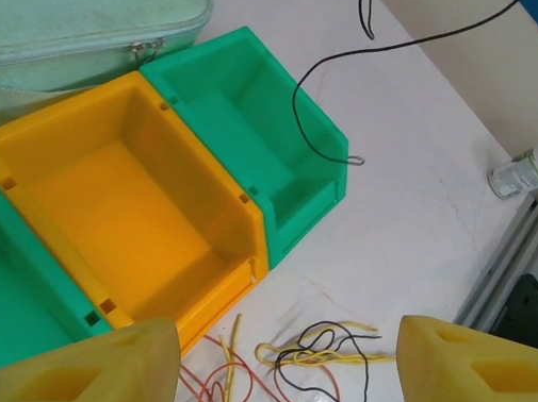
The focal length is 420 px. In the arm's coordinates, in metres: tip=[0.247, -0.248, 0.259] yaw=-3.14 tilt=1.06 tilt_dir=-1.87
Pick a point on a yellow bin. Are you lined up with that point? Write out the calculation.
Yellow bin: at (129, 201)
Where the gripper would land, going straight down: (120, 396)
Offset right in the image ~ -0.020 m (measured in the arm's xy plane; from this camera angle, the point appears right of the landing spot)
Offset up in the image ~ 0.140 m
Image right, in the arm's axes = (cos(yaw), sin(yaw)) = (cos(-3.14), sin(-3.14)) = (-1.000, -0.002)
Image up, in the arm's axes = (-sin(yaw), cos(yaw)) = (0.002, -1.000)
Move = offset right * image right + offset up * image up = -0.020 * (-1.000, -0.002) + 0.140 * (0.002, -1.000) = (0.020, -0.140) m
Goal = tip + move = (0.247, -0.248) + (0.020, -0.140) = (0.267, -0.388) m
Distance to move = sqrt(0.020**2 + (-0.140)**2) = 0.141 m
Lined up (within 0.02 m)? 0.141 >= 0.02, so no
